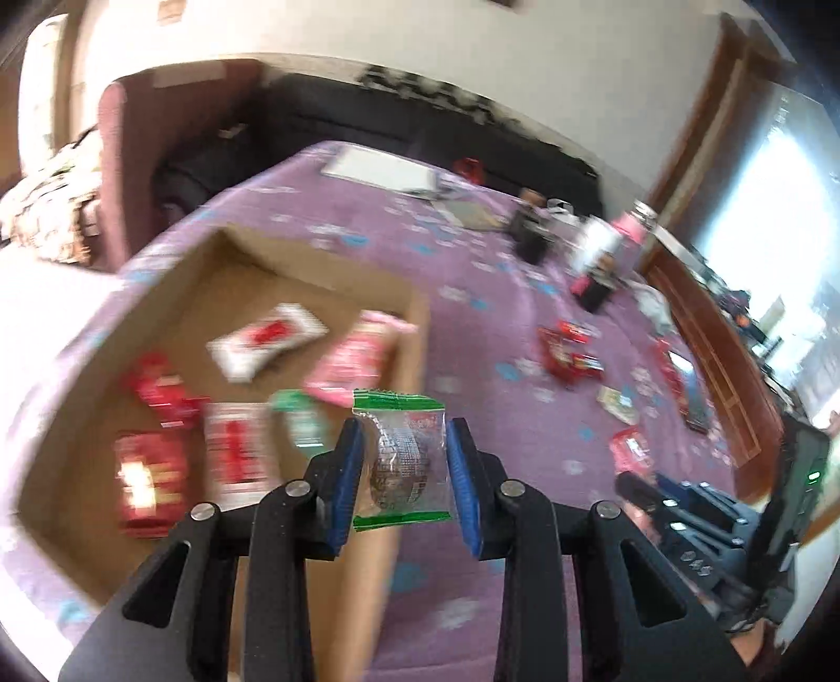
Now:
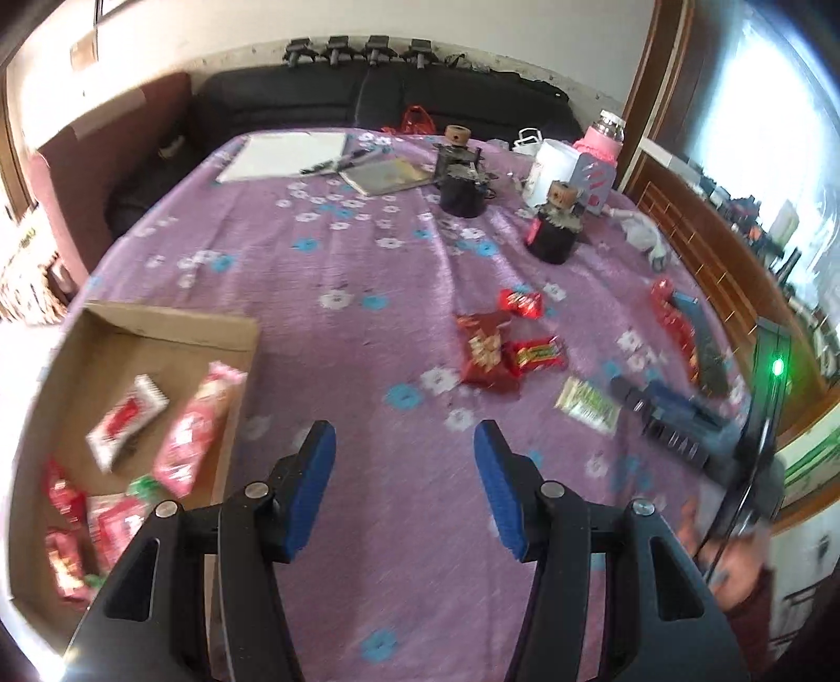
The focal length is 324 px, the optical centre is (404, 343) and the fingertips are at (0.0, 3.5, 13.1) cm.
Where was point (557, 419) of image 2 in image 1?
[599, 411]
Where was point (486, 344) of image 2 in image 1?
[563, 350]
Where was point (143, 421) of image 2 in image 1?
[296, 340]
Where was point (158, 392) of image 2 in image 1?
[315, 321]
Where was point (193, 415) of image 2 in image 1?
[364, 345]
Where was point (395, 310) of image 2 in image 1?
[493, 314]
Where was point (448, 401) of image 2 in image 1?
[535, 382]
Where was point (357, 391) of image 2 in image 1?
[476, 360]
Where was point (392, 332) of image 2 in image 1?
[493, 327]
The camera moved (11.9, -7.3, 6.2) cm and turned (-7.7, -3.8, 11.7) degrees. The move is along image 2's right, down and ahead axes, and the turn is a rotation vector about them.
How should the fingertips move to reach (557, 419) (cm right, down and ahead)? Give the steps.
Match in image 1: (599, 411)
Lens distortion: large, but it mostly cancels out here
Corrected for the turn = (599, 411) rotated by (7.7, 3.8, -11.7) degrees = (633, 325)
Disparity in y = 325 - 419 = -94 px
Pixels from centre = 325 - 343 = -18 px
Depth = (focal length × move down - pixels from centre × move ahead) / disparity = (324 × (-7.3) - (-18) × 6.2) / (-94) = (-2365.2 - (-111.6)) / (-94) = -2253.6 / (-94) = 24.0 cm
Right of the camera ≈ 12.6 cm
Down from the camera ≈ 6.2 cm
From the fingertips = (right, down, depth) - fingertips = (12.6, 6.2, 24.0) - (0.0, 3.5, 13.1) = (12.6, 2.7, 10.9) cm
Between the fingers? no
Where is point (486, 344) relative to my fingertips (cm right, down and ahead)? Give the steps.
Match in image 1: (563, 350)
Lens distortion: too large to triangulate
Estimated depth ≈ 24.5 cm
Right of the camera ≈ 6.4 cm
Down from the camera ≈ 0.1 cm
From the fingertips = (right, down, depth) - fingertips = (6.4, 0.1, 24.5) - (0.0, 3.5, 13.1) = (6.4, -3.4, 11.4) cm
Between the fingers? no
